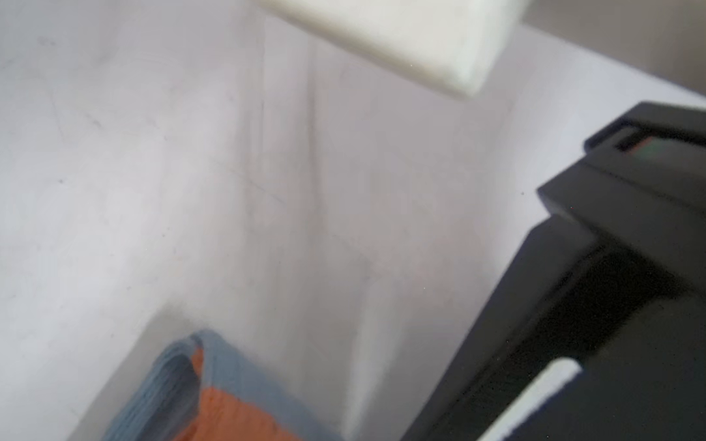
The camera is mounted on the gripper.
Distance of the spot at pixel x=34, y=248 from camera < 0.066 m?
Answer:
nope
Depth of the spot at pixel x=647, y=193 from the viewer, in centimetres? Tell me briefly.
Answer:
Relative to the camera, the spot at pixel x=647, y=193 sits at a depth of 9.1 cm.
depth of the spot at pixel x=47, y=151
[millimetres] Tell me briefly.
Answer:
From the viewpoint of this photo, the spot at pixel x=47, y=151 is 98 mm away.
